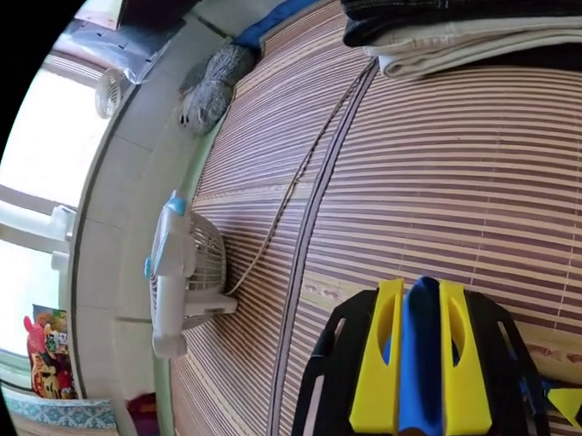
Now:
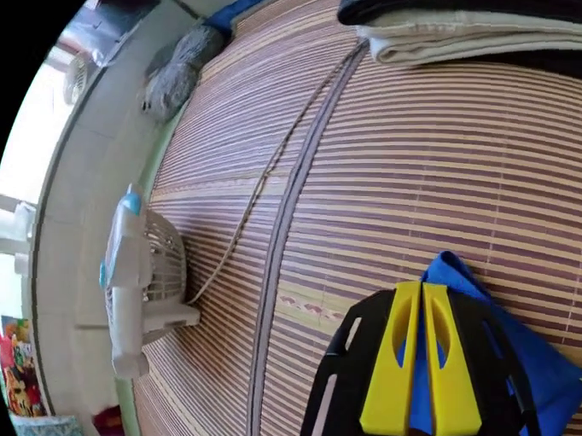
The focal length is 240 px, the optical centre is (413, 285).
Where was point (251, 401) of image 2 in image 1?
[275, 379]
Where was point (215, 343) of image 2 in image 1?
[248, 328]
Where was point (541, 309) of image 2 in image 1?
[531, 292]
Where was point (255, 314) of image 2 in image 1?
[283, 301]
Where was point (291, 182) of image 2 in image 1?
[316, 186]
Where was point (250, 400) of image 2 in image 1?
[274, 378]
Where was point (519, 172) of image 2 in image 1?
[510, 165]
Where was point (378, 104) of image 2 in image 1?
[388, 114]
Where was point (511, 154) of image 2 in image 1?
[503, 149]
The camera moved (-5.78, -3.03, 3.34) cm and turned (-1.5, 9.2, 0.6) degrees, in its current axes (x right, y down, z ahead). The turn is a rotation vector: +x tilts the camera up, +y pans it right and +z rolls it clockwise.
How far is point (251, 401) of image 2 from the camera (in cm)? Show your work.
Same point in image 1: (275, 379)
Lens distortion: too large to triangulate
Depth by eye: about 39.2 cm
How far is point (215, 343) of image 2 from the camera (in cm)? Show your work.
Same point in image 1: (248, 328)
Lens distortion: too large to triangulate
Depth by eye: about 43.5 cm
